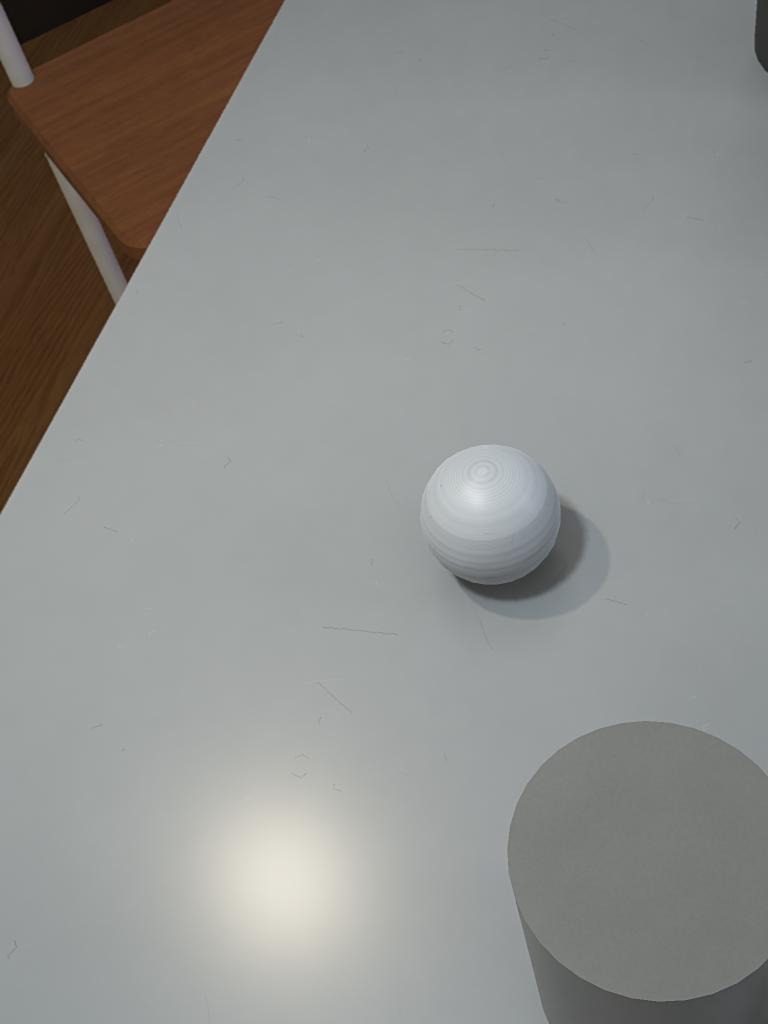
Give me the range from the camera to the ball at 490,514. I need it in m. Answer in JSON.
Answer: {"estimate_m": 0.360}
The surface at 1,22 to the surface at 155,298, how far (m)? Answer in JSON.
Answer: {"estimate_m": 1.128}
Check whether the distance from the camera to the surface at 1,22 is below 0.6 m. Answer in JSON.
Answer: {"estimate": false}
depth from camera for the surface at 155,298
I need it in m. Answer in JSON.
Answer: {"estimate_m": 0.502}
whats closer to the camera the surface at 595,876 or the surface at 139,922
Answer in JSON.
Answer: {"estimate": "surface at 595,876"}
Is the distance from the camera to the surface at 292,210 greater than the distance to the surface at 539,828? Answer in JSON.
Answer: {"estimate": true}
